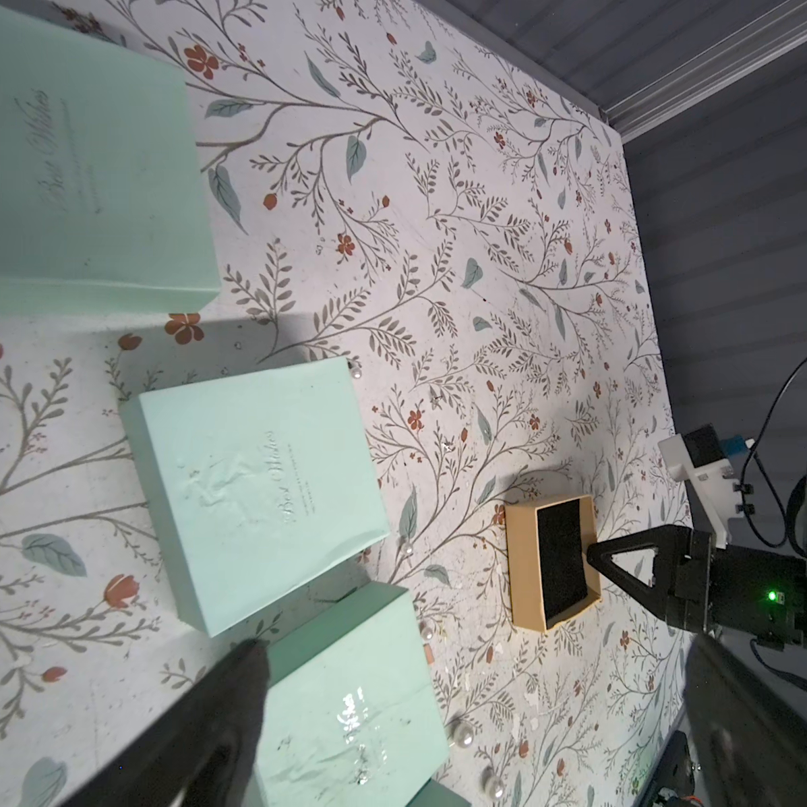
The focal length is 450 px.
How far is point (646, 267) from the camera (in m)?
0.697
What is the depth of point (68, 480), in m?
0.178
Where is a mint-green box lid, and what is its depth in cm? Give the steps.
Pixel: (251, 454)
Opposite edges: (231, 377), (289, 591)
Apparent size = √((289 - 231)² + (591 - 377)²) = 222 px
Real size ≈ 9.1 cm
Depth = focal length · real size / apparent size = 450 · 9.1 / 222 = 18.4 cm
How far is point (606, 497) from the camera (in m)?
0.490
